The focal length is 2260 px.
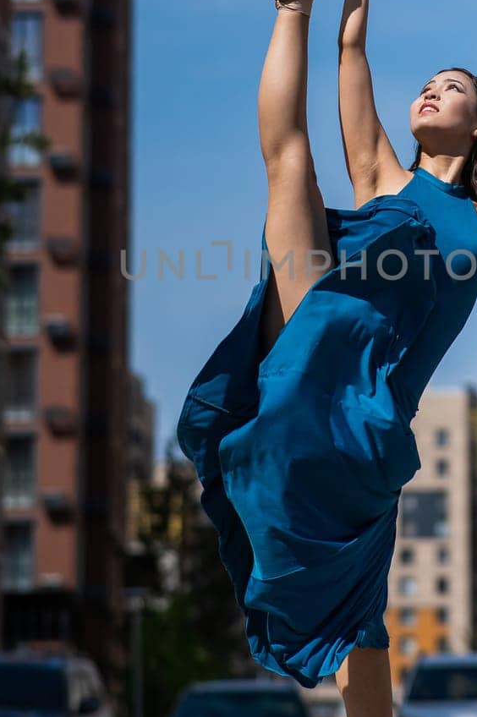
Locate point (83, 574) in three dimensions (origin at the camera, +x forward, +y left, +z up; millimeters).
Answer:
(79116, 5380, -7491)

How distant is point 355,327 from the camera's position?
6.10m

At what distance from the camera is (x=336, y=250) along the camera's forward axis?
6269mm

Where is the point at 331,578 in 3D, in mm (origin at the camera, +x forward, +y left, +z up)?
(6054, -250, -587)

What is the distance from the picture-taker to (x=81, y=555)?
258 ft

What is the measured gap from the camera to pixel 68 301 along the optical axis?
78095 mm

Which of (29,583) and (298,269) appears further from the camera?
(29,583)

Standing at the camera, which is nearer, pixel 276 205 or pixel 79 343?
pixel 276 205

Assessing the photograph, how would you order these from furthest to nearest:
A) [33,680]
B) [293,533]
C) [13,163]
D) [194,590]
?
[13,163], [194,590], [33,680], [293,533]

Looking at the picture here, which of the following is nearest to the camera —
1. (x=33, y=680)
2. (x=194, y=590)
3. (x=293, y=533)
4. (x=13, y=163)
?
(x=293, y=533)

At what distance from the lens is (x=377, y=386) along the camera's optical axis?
6113mm

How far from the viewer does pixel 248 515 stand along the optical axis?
20.0ft

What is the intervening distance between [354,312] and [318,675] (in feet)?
3.19

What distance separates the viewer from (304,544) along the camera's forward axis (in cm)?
601

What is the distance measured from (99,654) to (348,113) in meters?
71.4

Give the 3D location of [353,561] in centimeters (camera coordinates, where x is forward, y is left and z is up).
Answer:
(609, -31, -55)

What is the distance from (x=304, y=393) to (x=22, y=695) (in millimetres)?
16217

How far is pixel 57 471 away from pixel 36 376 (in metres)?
3.40

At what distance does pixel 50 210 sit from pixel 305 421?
7366 cm

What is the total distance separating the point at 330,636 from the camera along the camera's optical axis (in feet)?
19.9

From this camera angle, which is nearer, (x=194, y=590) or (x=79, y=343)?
(x=194, y=590)

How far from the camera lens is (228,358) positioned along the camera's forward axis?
20.5 ft

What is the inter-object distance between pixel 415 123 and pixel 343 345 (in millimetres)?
911
